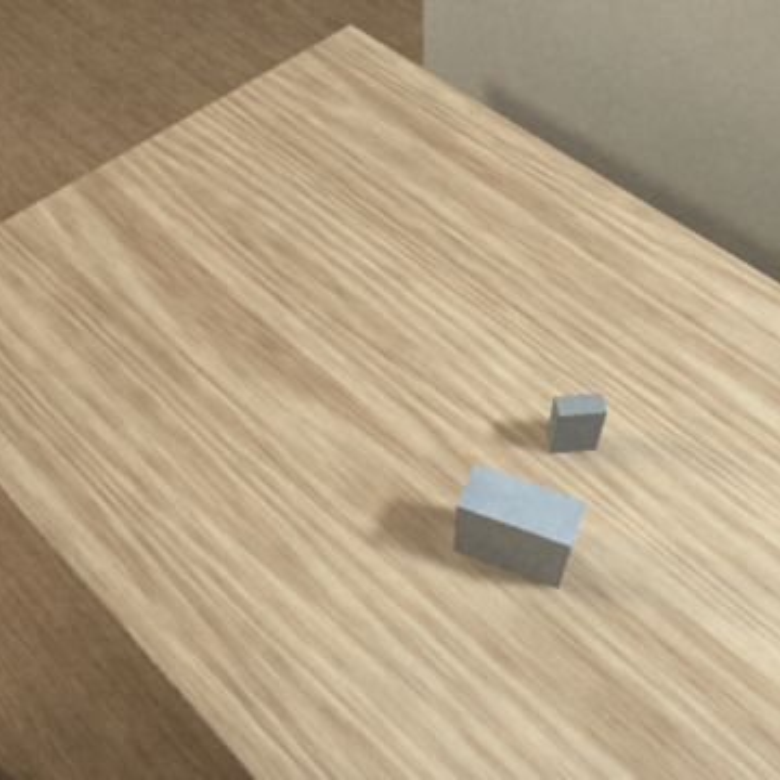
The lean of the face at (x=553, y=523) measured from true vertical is 90 degrees.
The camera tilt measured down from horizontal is 55 degrees.
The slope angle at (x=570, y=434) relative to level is 90 degrees.
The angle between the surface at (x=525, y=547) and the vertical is 0 degrees.
